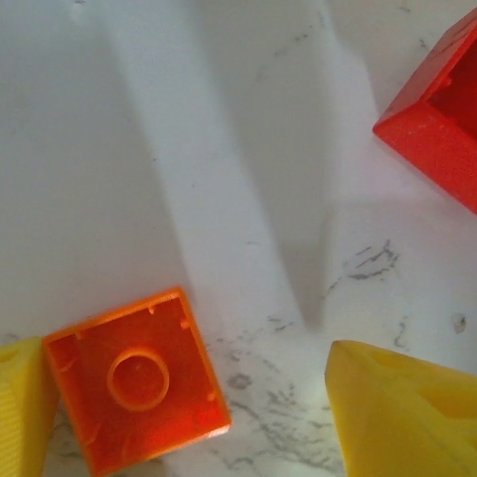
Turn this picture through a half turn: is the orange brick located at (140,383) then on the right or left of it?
Right.
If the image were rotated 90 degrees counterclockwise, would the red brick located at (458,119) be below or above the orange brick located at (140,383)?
Above.
